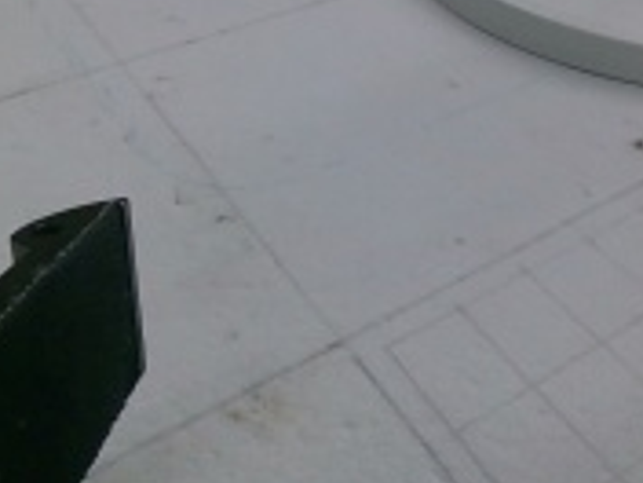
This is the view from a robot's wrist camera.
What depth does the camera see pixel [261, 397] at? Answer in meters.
Roughly 0.161 m
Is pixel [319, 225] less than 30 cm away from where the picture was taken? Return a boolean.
True
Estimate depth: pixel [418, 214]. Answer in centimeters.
Roughly 19.6 cm
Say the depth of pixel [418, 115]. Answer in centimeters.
Roughly 22.5 cm
